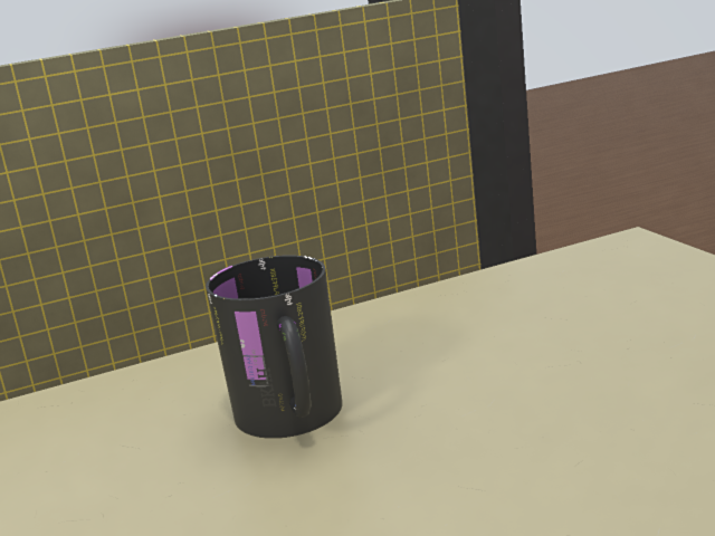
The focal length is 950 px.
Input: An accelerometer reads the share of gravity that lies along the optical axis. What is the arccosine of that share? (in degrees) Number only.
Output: 70
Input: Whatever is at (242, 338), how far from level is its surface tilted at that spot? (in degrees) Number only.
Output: 89
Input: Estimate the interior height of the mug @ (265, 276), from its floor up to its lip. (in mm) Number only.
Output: 94
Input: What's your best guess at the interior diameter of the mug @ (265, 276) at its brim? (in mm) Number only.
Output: 75
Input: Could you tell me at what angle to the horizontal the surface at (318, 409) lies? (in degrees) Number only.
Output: 89
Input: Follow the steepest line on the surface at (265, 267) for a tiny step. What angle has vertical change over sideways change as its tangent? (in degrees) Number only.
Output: 89
